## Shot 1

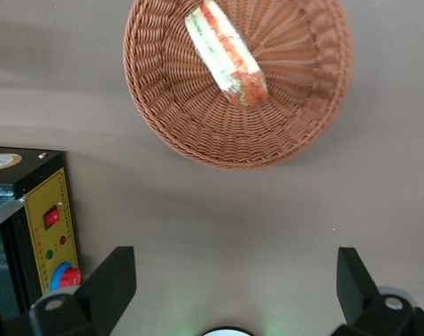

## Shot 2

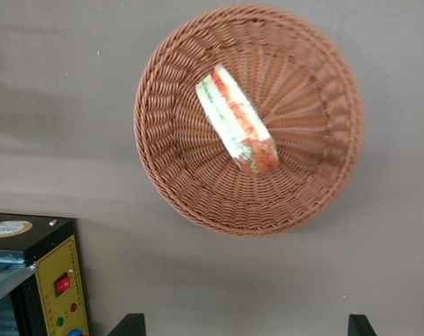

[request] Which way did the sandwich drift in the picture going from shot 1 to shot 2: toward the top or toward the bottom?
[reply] toward the bottom
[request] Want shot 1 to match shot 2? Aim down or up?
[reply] up
